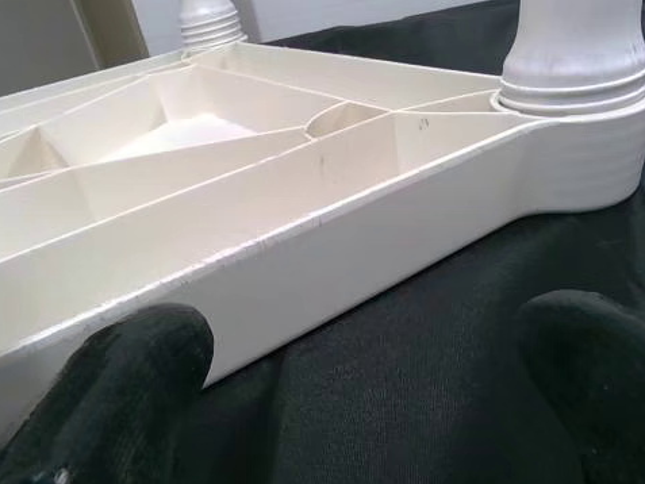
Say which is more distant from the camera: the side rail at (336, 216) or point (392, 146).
Point (392, 146).

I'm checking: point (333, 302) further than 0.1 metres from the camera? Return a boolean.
True

